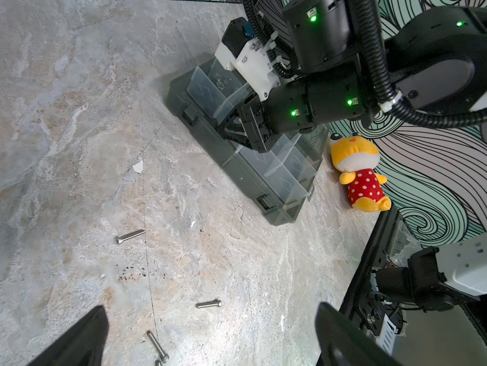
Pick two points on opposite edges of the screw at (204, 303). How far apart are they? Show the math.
Physical size ≈ 3.6 cm
Edges: (195, 304), (221, 302)
Size in pixels = √((221 - 195)² + (304 - 302)²) = 26 px
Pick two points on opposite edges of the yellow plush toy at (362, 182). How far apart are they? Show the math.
Physical size ≈ 17.5 cm
Edges: (350, 137), (371, 211)
Size in pixels = √((371 - 350)² + (211 - 137)²) = 77 px
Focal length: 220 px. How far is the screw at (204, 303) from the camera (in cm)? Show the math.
Distance = focal length · physical size / size in pixels = 220 · 3.6 / 26 = 30.5 cm
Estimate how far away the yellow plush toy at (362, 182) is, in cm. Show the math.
Distance = focal length · physical size / size in pixels = 220 · 17.5 / 77 = 50.0 cm
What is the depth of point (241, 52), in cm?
26.5
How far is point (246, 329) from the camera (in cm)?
31.2
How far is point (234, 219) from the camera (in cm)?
37.1
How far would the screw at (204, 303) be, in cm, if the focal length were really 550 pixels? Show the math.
Distance = focal length · physical size / size in pixels = 550 · 3.6 / 26 = 76.2 cm
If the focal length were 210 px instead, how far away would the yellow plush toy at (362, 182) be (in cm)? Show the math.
Distance = focal length · physical size / size in pixels = 210 · 17.5 / 77 = 47.7 cm
